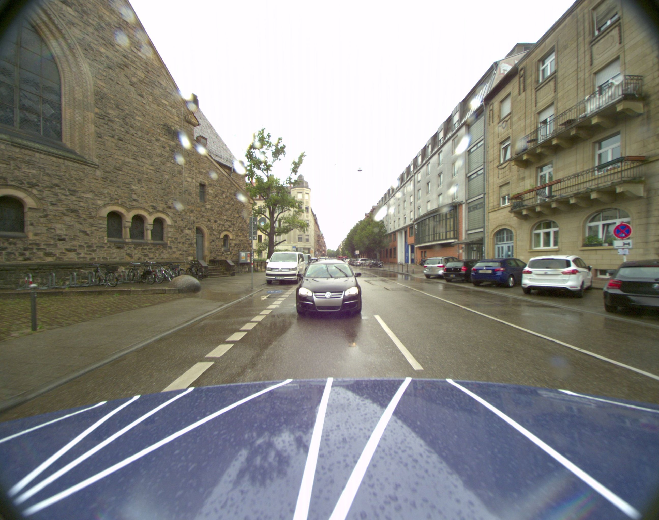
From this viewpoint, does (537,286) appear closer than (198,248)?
Yes

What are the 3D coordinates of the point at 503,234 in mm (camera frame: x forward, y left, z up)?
(19725, -14737, 2397)

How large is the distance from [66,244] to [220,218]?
30.9 ft

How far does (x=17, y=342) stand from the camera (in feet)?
14.4

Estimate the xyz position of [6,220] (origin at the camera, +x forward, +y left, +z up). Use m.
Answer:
(9.17, 12.84, 1.67)

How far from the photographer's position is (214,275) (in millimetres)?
16172

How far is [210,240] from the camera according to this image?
1810cm

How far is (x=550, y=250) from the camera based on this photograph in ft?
47.6

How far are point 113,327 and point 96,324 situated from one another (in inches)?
28.4

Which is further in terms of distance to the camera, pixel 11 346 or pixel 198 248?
pixel 198 248

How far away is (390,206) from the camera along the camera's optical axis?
56.0 m

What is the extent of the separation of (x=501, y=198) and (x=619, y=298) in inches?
643

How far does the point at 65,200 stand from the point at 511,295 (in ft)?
66.9

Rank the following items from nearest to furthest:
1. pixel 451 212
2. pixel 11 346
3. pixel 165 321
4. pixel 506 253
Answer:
pixel 11 346 → pixel 165 321 → pixel 506 253 → pixel 451 212

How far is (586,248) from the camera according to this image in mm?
12461

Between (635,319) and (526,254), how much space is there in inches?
489

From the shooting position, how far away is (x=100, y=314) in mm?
6582

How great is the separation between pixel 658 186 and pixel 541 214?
5.44 m

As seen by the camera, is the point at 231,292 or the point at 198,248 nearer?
the point at 231,292

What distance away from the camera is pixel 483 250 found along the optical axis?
24.7m

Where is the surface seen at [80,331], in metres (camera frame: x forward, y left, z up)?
(5.09, 5.51, -1.53)

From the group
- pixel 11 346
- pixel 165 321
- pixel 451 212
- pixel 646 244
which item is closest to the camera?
pixel 11 346

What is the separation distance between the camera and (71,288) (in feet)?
33.7
